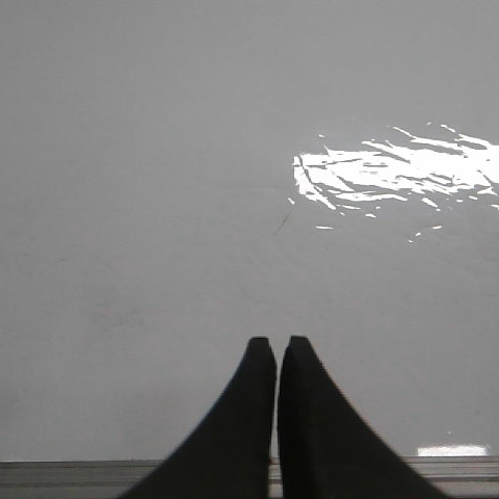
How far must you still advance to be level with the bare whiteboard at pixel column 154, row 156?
0.201 m
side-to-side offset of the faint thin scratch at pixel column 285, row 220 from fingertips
0.007 m right
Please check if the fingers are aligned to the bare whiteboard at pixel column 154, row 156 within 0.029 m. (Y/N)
N
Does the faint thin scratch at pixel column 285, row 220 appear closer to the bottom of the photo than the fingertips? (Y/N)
N
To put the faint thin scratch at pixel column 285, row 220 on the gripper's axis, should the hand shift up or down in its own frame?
down
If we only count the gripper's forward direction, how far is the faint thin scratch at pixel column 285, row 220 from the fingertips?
0.173 m
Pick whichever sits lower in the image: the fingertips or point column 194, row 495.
point column 194, row 495
